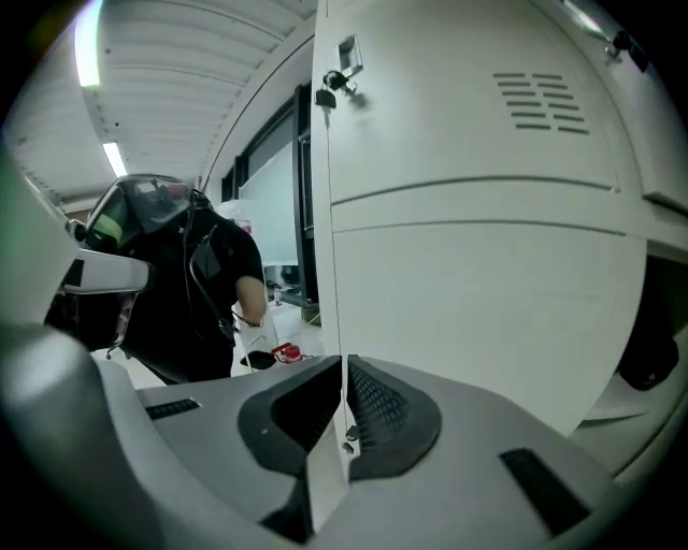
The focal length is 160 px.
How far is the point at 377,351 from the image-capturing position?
16.2 cm

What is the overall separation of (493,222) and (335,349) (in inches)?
8.29

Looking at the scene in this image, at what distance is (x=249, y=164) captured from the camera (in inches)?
79.58

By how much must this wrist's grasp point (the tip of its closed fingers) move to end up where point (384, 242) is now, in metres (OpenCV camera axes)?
(0.041, -0.082, 0.032)

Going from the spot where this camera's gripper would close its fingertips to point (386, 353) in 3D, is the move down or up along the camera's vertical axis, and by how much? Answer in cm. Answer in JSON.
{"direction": "down", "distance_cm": 2.8}

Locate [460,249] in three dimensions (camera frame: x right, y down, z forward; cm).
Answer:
(8.3, -1.9, 10.2)

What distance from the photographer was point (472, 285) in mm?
100

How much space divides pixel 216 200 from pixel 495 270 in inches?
152.79

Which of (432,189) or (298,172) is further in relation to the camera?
(298,172)

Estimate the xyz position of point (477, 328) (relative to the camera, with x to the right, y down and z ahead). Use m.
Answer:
(0.100, 0.040, 0.100)

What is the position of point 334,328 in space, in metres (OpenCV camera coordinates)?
(-0.013, 0.065, 0.196)

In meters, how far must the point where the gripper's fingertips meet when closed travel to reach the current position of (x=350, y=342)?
0.083

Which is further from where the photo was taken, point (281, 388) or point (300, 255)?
point (300, 255)

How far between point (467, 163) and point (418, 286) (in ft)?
0.330

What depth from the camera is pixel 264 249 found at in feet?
6.081

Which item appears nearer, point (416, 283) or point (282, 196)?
point (416, 283)

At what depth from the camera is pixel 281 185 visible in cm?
145.8

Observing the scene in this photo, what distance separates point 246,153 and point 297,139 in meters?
1.631

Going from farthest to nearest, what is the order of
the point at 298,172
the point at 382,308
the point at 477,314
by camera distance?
1. the point at 298,172
2. the point at 382,308
3. the point at 477,314

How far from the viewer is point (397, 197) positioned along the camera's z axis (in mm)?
124

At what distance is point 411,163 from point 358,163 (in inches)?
2.04

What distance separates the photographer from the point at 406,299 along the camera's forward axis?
13.4cm

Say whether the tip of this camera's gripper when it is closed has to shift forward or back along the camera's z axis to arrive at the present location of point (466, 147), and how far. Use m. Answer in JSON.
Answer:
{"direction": "back", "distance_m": 0.024}

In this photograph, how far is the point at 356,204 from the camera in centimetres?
14.8

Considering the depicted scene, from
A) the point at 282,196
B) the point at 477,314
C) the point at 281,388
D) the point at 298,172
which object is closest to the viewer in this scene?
the point at 281,388

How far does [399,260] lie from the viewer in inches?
5.23

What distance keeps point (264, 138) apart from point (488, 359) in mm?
2750
